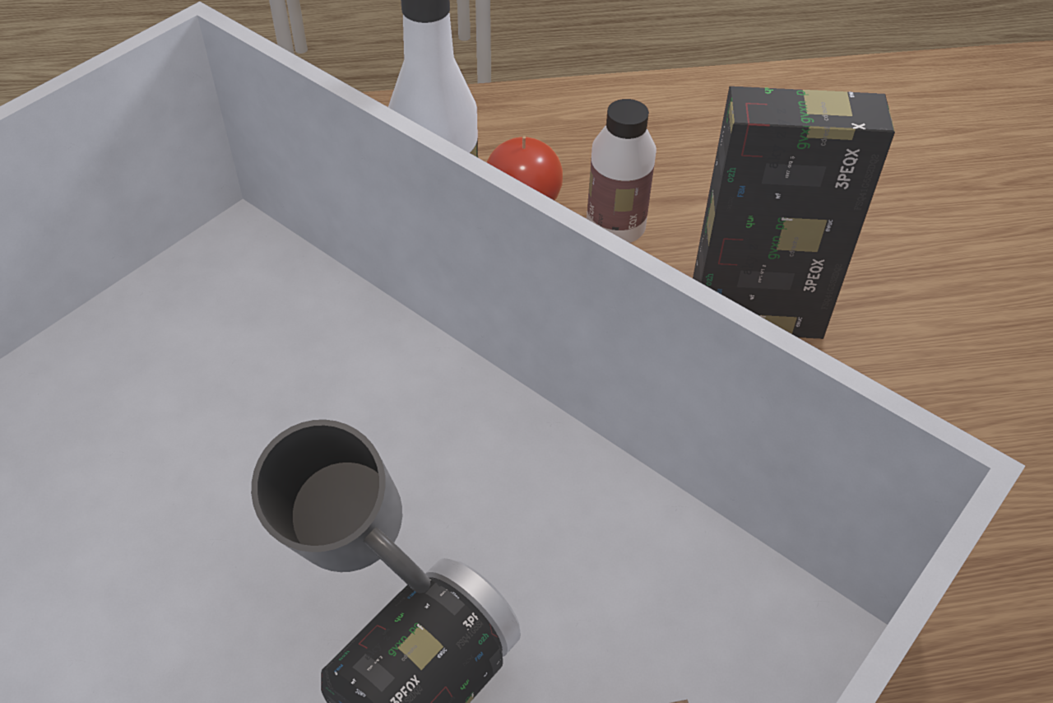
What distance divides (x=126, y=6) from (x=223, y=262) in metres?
2.061

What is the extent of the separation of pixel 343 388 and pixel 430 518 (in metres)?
0.123

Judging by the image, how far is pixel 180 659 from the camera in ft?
1.999

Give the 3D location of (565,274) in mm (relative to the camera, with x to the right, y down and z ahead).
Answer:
(23, -45, 632)

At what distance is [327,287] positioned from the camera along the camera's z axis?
31.46 inches

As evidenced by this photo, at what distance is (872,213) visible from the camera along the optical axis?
86.5cm

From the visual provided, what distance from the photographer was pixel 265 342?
0.764 meters

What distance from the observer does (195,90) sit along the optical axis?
0.766m

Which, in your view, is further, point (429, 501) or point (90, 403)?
point (90, 403)

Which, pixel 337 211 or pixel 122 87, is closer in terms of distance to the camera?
pixel 122 87

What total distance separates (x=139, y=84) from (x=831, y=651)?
57.4cm

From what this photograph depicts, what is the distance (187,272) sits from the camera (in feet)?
2.647

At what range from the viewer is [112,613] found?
62.7cm

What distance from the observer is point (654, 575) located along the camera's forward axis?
64.8 cm

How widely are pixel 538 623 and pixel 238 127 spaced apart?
0.427 m

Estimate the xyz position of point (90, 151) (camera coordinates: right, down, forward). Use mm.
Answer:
(-294, -135, 722)
